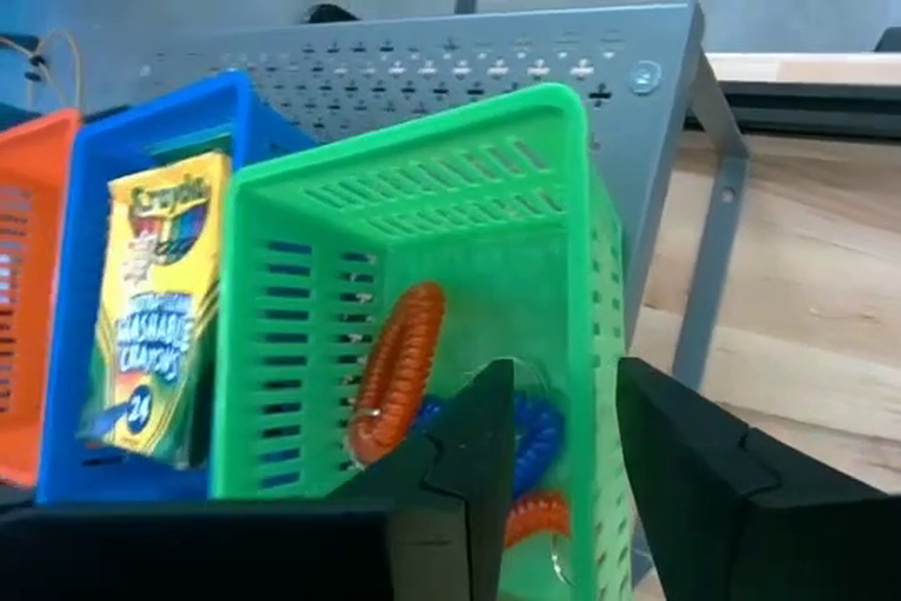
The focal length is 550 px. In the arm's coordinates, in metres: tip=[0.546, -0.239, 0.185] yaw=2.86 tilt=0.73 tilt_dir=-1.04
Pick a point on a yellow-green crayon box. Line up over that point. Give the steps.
Yellow-green crayon box: pixel (157, 301)
Going straight down, the gripper lands at: (576, 390)
Offset right in the image: about -0.146 m
Offset up in the image: about 0.025 m
Image right, in the arm's axes = (cos(yaw), sin(yaw)) = (cos(2.86), sin(2.86)) = (-0.961, 0.278)
Image up, in the arm's axes = (-sin(yaw), cos(yaw)) = (-0.278, -0.961)
Move = offset right * image right + offset up * image up = -0.146 * (-0.961, 0.278) + 0.025 * (-0.278, -0.961) = (0.133, -0.065) m
New position = tip + move = (0.546, -0.239) + (0.133, -0.065) = (0.679, -0.304) m
Length of the move = sqrt(0.133^2 + (-0.065)^2) = 0.148 m
Lined up before moving (within 0.02 m)? 0.148 >= 0.02, so no
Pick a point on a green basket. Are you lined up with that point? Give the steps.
Green basket: pixel (411, 251)
Going straight down, the gripper lands at: (576, 390)
Offset right in the image: about -0.081 m
Offset up in the image: about 0.043 m
Image right, in the arm's axes = (cos(yaw), sin(yaw)) = (cos(2.86), sin(2.86)) = (-0.961, 0.278)
Image up, in the arm's axes = (-sin(yaw), cos(yaw)) = (-0.278, -0.961)
Move = offset right * image right + offset up * image up = -0.081 * (-0.961, 0.278) + 0.043 * (-0.278, -0.961) = (0.066, -0.064) m
New position = tip + move = (0.546, -0.239) + (0.066, -0.064) = (0.612, -0.303) m
Length of the move = sqrt(0.066^2 + (-0.064)^2) = 0.092 m
Lined up (within 0.02 m)? 0.092 >= 0.02, so no
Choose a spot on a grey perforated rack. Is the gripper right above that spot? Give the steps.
Grey perforated rack: pixel (493, 67)
Going straight down, the gripper lands at: (576, 390)
Offset right in the image: about -0.054 m
Offset up in the image: about 0.105 m
Image right, in the arm's axes = (cos(yaw), sin(yaw)) = (cos(2.86), sin(2.86)) = (-0.961, 0.278)
Image up, in the arm's axes = (-sin(yaw), cos(yaw)) = (-0.278, -0.961)
Move = offset right * image right + offset up * image up = -0.054 * (-0.961, 0.278) + 0.105 * (-0.278, -0.961) = (0.023, -0.116) m
New position = tip + move = (0.546, -0.239) + (0.023, -0.116) = (0.569, -0.355) m
Length of the move = sqrt(0.023^2 + (-0.116)^2) = 0.118 m
Lined up (within 0.02 m)? 0.118 >= 0.02, so no
